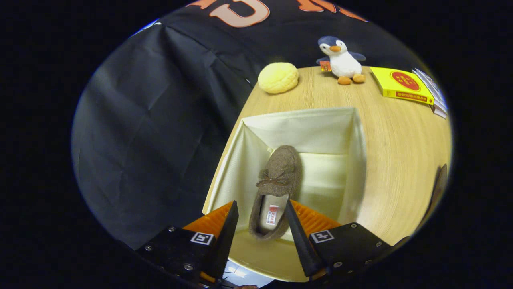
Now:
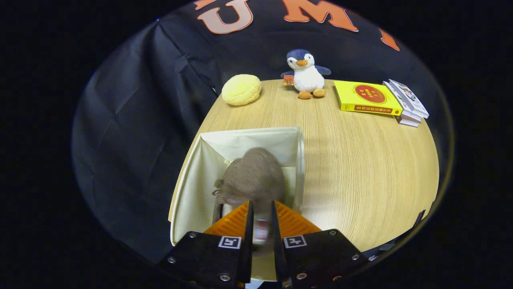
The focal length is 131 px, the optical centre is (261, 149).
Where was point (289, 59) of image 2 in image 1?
[322, 45]
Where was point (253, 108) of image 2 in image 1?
[293, 95]
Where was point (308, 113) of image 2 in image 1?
[351, 99]
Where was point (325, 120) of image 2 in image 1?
[369, 106]
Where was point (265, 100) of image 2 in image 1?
[304, 86]
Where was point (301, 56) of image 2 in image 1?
[333, 42]
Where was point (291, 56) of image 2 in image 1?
[322, 43]
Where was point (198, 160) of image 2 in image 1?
[240, 147]
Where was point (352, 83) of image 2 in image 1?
[387, 70]
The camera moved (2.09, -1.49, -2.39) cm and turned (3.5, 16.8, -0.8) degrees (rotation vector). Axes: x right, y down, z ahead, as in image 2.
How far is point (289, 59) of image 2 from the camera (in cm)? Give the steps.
Same point in image 1: (322, 45)
Lens distortion: too large to triangulate
Depth ≈ 34.3 cm
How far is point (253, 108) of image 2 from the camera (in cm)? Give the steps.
Same point in image 1: (293, 95)
Lens distortion: too large to triangulate
Depth ≈ 48.9 cm
